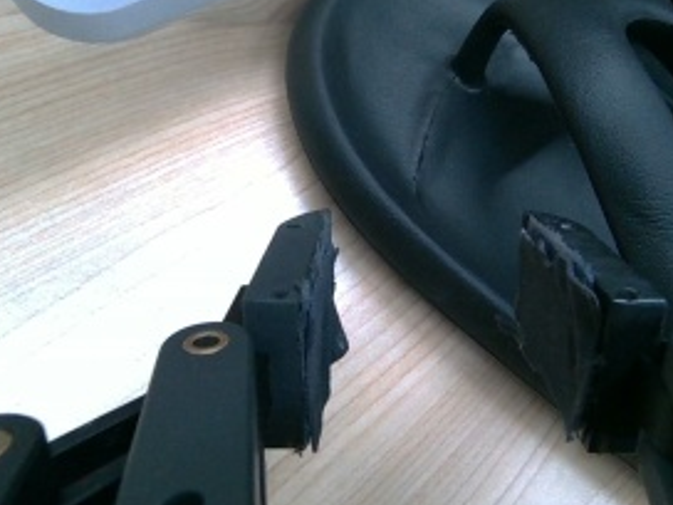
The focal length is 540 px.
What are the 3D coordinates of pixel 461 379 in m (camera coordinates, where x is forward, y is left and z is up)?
(0.157, -0.037, -0.038)

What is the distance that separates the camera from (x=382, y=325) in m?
0.16

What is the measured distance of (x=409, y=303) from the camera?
0.532 feet

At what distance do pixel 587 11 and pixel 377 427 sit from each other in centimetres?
12.7

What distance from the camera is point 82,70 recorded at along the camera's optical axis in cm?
16.6

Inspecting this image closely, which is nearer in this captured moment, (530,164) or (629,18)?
(629,18)

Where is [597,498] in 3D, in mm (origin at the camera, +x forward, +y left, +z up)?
(153, -77, -73)

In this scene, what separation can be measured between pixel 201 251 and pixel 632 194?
11.5cm

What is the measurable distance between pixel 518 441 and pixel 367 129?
10.3 cm

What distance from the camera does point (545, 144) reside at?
0.584ft

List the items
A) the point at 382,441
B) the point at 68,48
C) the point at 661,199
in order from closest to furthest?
1. the point at 661,199
2. the point at 382,441
3. the point at 68,48

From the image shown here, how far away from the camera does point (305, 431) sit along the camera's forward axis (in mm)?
81

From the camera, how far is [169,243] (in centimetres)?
15.3

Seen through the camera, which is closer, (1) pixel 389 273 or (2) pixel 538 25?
(2) pixel 538 25

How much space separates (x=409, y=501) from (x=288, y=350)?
0.09 meters

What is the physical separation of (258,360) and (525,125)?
13.9 centimetres

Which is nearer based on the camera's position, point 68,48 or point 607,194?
point 607,194

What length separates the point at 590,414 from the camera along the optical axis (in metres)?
0.08

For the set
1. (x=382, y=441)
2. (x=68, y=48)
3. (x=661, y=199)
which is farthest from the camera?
(x=68, y=48)

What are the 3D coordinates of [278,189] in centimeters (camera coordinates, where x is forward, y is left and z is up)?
(16.6, 1.8, 1.9)

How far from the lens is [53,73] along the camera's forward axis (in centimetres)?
16.3

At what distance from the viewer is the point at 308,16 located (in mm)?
171

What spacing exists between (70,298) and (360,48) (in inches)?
4.39
